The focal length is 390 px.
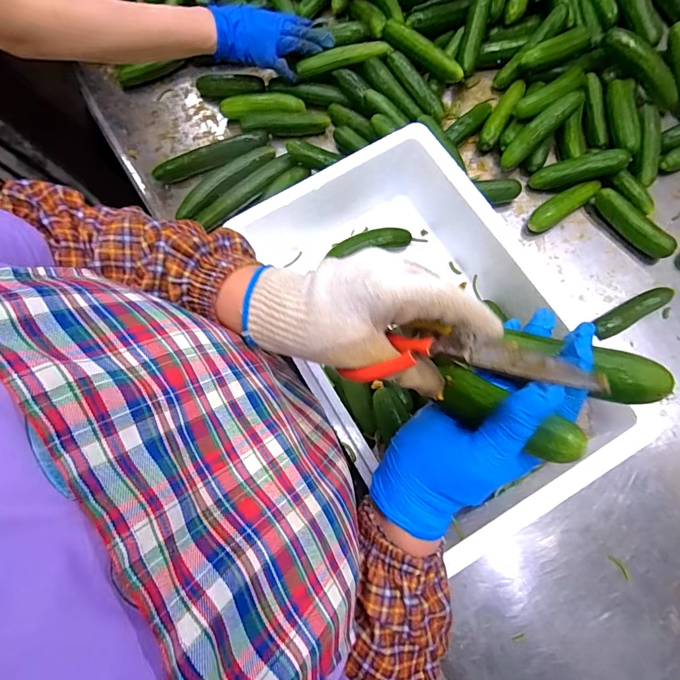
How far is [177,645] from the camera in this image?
0.152 meters

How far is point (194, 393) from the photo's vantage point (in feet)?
0.729

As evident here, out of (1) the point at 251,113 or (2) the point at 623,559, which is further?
(1) the point at 251,113

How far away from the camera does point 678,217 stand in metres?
0.539

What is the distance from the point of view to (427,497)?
25.7 centimetres

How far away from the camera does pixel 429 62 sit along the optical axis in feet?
1.873

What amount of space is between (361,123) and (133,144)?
364mm

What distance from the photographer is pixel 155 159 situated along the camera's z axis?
61.8 cm

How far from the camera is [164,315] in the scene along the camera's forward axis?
0.240 m

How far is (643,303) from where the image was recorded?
1.621 ft

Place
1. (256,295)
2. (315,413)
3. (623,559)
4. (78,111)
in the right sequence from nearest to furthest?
(256,295), (315,413), (623,559), (78,111)

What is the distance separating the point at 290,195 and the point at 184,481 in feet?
1.124

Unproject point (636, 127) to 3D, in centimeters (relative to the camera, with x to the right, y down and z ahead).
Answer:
(38.7, -27.7, 51.3)

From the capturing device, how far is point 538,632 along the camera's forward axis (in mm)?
426

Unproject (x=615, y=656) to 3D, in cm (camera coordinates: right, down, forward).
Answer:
(29.4, 33.7, 42.0)

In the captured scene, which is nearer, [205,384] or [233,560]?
[233,560]

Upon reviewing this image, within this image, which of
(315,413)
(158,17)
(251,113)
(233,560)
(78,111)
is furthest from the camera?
(78,111)

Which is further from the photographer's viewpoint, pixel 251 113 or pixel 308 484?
pixel 251 113

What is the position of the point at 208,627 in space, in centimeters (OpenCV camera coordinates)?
(-5.3, 11.7, 16.0)

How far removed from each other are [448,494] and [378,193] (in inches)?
16.06

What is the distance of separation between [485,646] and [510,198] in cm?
54.1

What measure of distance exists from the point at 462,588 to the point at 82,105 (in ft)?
3.021

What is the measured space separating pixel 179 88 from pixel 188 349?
61.1cm
